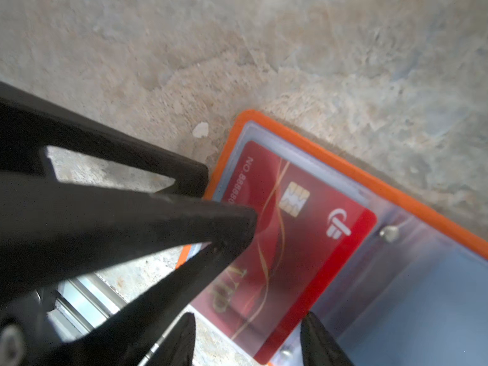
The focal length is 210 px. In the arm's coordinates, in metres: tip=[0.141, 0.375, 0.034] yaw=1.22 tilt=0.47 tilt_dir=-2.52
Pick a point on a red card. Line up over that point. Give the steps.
Red card: at (296, 261)
Spot straight below the gripper: (248, 313)
Error right in the picture ≈ 0.021 m
Error up in the picture ≈ 0.028 m
Picture right, in the arm's axes = (cos(yaw), sin(yaw)) = (cos(1.22), sin(1.22)) = (0.344, 0.939)
Picture up, in the arm's axes = (-sin(yaw), cos(yaw)) = (-0.939, 0.344)
Move = error right · picture right + error up · picture up = 0.021 · (0.344, 0.939) + 0.028 · (-0.939, 0.344) = (-0.019, 0.029) m
Goal = tip + move = (0.141, 0.375) + (-0.019, 0.029) = (0.122, 0.404) m
Length of the move = √((-0.019)² + 0.029²) = 0.035 m
Lined up to begin with (within 0.02 m)? 0.035 ≥ 0.02, so no
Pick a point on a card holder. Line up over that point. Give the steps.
Card holder: at (378, 183)
Spot straight below the gripper: (248, 313)
Error right in the picture ≈ 0.049 m
Error up in the picture ≈ 0.059 m
Picture right, in the arm's axes = (cos(yaw), sin(yaw)) = (cos(1.22), sin(1.22)) = (0.344, 0.939)
Picture up, in the arm's axes = (-sin(yaw), cos(yaw)) = (-0.939, 0.344)
Move = error right · picture right + error up · picture up = 0.049 · (0.344, 0.939) + 0.059 · (-0.939, 0.344) = (-0.039, 0.066) m
Goal = tip + move = (0.141, 0.375) + (-0.039, 0.066) = (0.102, 0.441) m
Length of the move = √((-0.039)² + 0.066²) = 0.077 m
Lined up to begin with (within 0.02 m)? 0.077 ≥ 0.02, so no
